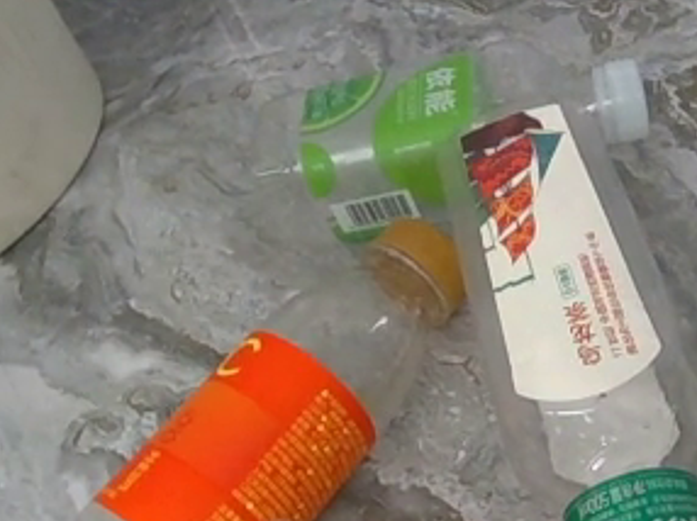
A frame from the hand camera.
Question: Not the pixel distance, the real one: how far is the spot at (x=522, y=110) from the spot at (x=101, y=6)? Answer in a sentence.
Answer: They're about 419mm apart.

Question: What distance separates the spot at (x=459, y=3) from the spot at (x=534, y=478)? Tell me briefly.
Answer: Best guess: 320mm.

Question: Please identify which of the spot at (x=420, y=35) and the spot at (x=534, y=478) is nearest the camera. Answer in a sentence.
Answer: It looks like the spot at (x=534, y=478) is nearer.

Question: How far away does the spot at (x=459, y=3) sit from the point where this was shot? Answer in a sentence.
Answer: That's 517mm.

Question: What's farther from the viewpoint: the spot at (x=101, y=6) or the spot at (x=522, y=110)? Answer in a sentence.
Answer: The spot at (x=101, y=6) lies farther out.

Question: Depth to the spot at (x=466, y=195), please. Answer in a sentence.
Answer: That's 322mm.

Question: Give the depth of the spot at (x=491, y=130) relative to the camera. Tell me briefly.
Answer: Estimated at 333mm.

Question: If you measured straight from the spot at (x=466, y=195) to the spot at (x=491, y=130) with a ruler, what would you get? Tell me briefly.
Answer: ~28mm

